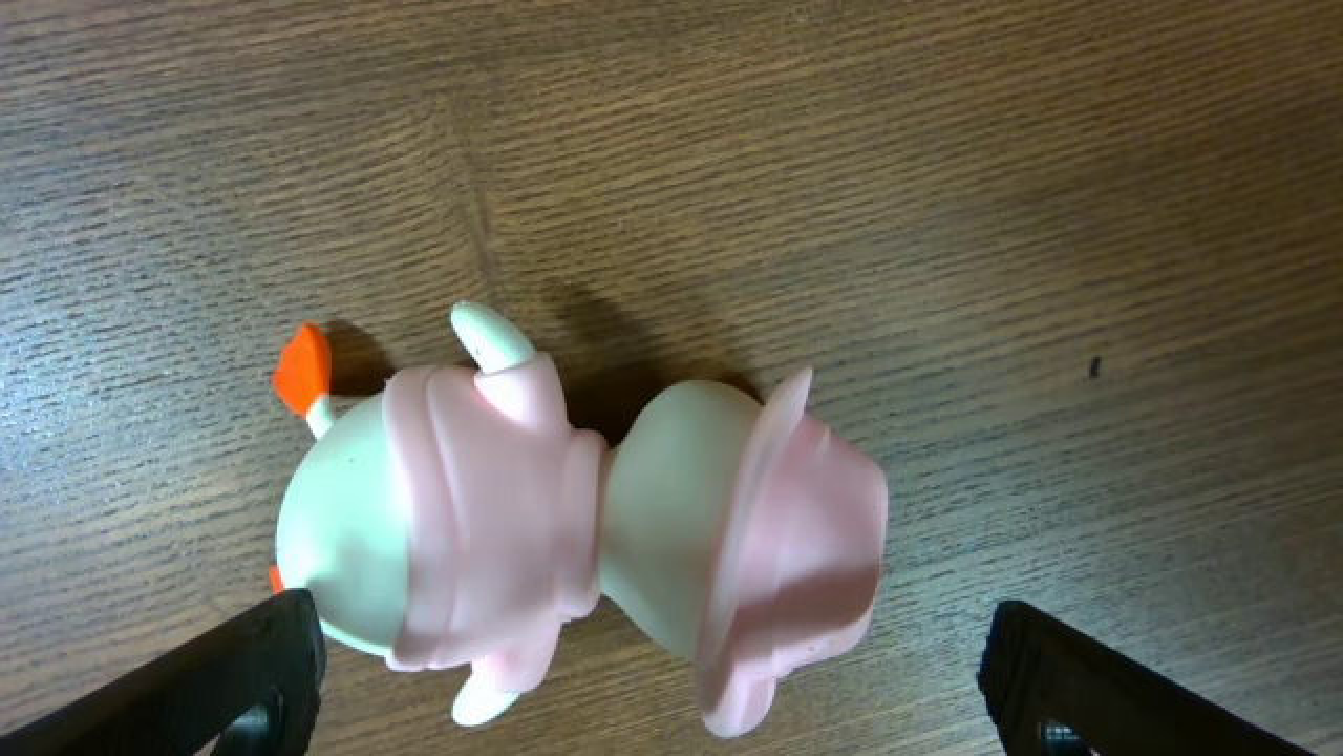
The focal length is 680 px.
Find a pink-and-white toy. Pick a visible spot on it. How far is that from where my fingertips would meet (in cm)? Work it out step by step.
Where the fingertips would meet: pixel (663, 625), depth ≈ 9.5 cm
Pink-and-white toy: pixel (469, 515), depth ≈ 10.8 cm
Forward = object depth − fingertip depth = 10.8 − 9.5 = 1.3 cm
Right of the fingertips ≈ -3.1 cm
Down from the fingertips ≈ -1.3 cm
Distance = √(forward² + right² + down²) = √(1.3² + (-3.1)² + (-1.3)²) = 3.6 cm
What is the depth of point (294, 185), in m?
0.137
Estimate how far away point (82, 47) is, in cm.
13.0
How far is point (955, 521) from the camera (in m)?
0.166
